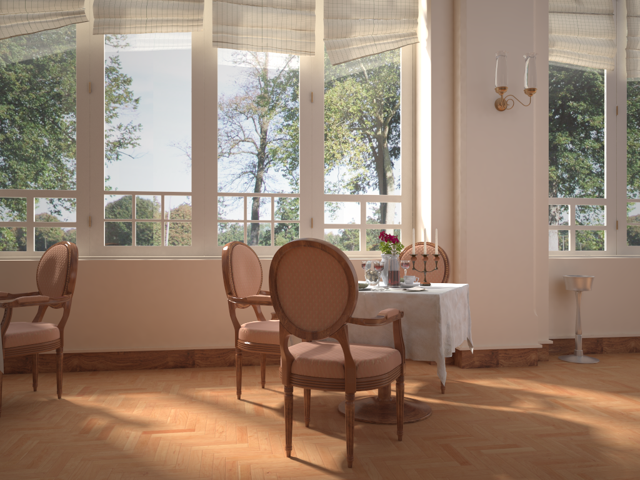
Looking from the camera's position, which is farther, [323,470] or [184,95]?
[184,95]

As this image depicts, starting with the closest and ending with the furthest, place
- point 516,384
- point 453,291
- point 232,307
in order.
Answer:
point 453,291 → point 232,307 → point 516,384

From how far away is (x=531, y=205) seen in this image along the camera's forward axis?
4154 millimetres

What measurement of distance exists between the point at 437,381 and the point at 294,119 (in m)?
2.25

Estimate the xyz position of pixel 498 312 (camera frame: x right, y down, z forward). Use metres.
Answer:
(1.32, 0.49, 4.11)

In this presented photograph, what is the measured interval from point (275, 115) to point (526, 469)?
3104 mm

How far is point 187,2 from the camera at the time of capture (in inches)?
160

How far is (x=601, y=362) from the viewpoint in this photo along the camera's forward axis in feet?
14.1

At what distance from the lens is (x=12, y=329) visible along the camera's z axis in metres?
3.12

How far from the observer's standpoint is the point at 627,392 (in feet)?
11.1

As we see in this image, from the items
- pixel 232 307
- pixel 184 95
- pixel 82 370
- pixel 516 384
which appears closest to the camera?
pixel 232 307

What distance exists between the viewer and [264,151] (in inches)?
171

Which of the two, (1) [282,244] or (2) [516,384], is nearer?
(2) [516,384]

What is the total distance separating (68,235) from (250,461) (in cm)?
258

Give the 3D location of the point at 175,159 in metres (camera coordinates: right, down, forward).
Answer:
(-1.11, -0.67, 4.23)

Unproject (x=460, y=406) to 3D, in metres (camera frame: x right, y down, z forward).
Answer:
(0.79, 0.90, 3.11)

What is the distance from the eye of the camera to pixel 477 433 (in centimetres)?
266

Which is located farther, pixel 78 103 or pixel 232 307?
pixel 78 103

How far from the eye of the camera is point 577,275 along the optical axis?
4.49 metres

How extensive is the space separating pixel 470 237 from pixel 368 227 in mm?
822

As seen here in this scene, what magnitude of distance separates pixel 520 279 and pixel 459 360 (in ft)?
2.50

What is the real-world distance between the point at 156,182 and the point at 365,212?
5.39 ft

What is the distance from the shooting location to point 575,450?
7.99 feet
